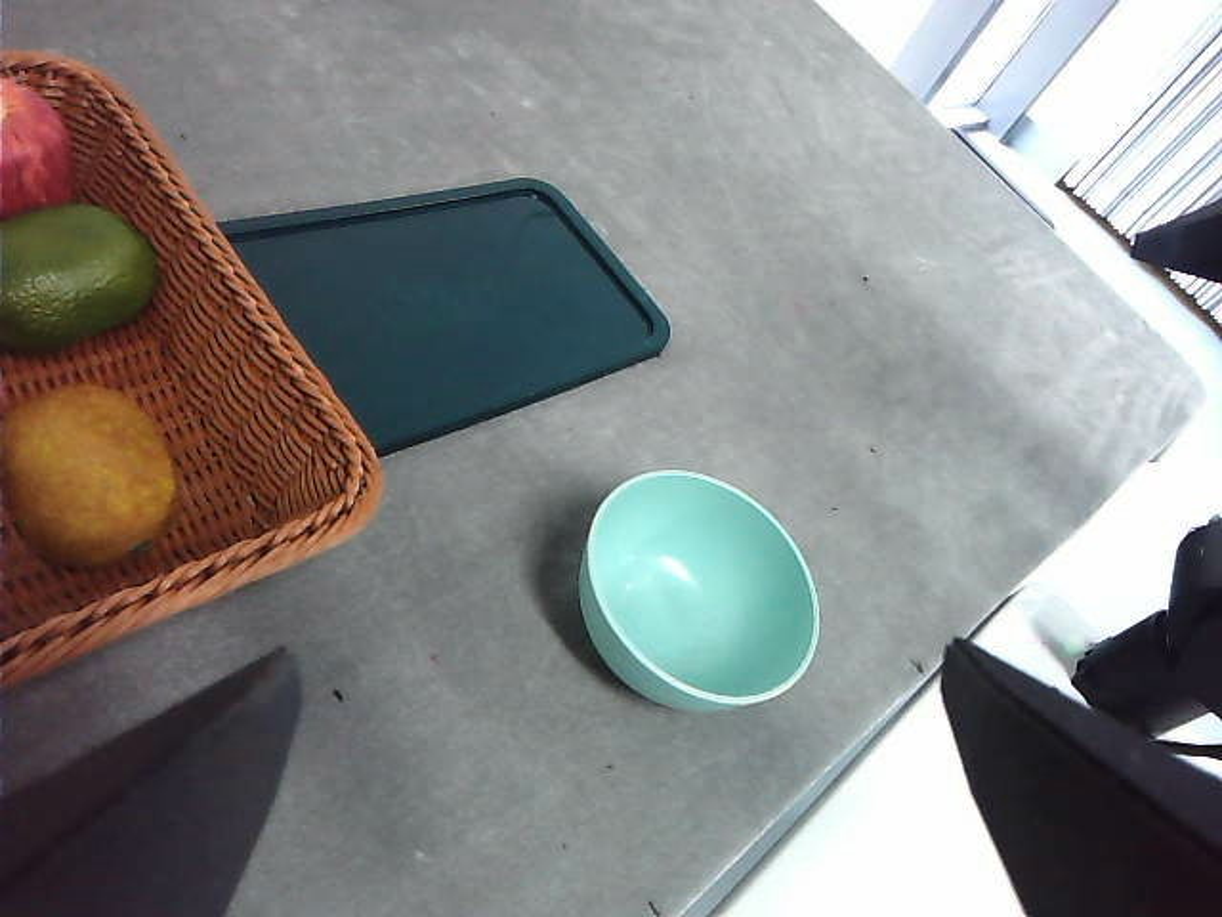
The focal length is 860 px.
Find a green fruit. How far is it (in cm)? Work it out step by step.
Location: (79, 272)
Endpoints: (78, 205), (78, 341)
Span in the image = 341 − 205 = 136 px
True span ≈ 5.7 cm
Depth = focal length × true span / span in the image = 860 × 5.7 / 136 = 36.0 cm
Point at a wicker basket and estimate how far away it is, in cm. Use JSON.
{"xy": [277, 467], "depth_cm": 37.3}
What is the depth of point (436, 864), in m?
0.336
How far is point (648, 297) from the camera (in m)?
0.584
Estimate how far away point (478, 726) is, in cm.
37.4
